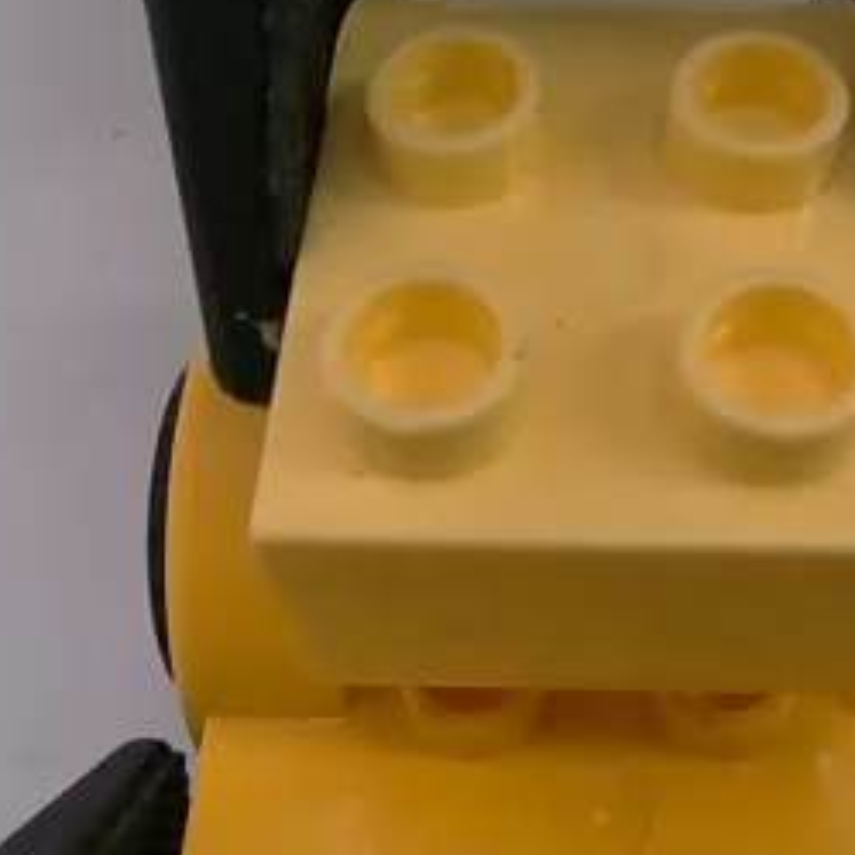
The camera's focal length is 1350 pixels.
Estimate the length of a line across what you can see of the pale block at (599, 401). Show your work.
Physical span: about 4.0 cm
Opposite edges: (599, 1), (599, 688)
Span in the image = 688 - 1 = 687 px
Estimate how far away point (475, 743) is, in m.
0.08
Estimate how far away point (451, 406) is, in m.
0.06
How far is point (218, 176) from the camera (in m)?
0.07
